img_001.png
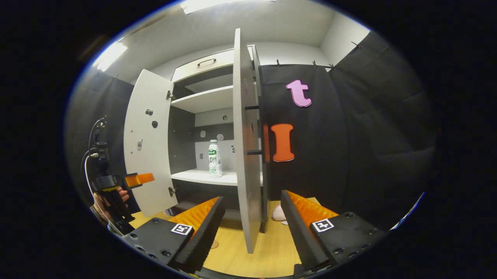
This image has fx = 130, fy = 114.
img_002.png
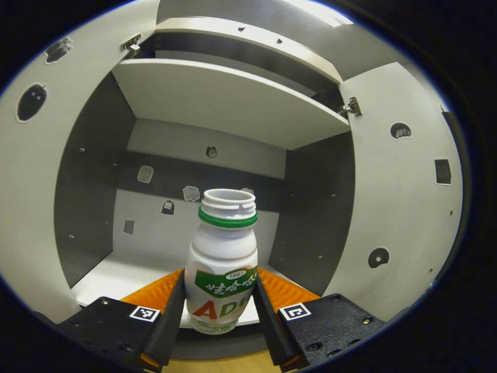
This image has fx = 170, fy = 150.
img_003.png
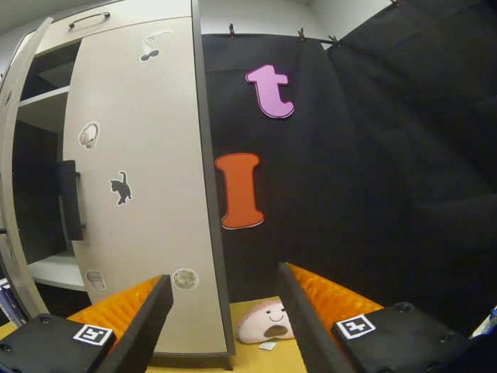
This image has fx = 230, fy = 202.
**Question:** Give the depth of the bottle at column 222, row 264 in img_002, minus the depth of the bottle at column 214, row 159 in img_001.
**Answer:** -0.507 m

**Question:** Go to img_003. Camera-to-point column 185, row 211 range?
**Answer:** About 0.330 m

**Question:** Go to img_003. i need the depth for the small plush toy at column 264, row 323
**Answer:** About 0.537 m

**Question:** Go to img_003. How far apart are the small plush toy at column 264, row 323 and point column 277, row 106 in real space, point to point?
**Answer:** About 0.867 m

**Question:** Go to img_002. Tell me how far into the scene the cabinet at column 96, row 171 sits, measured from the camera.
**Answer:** About 0.199 m

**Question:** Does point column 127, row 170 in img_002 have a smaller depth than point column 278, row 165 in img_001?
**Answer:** Yes

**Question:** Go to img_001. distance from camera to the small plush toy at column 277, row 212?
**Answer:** About 0.552 m

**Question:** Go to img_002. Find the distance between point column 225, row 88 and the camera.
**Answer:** About 0.243 m

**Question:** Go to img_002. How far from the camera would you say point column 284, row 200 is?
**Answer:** About 0.487 m

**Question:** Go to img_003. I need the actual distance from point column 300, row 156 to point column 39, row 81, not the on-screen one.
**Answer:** About 0.976 m

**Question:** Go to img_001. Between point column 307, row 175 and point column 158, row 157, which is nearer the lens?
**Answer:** Point column 158, row 157

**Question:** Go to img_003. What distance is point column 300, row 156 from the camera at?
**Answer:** About 0.884 m

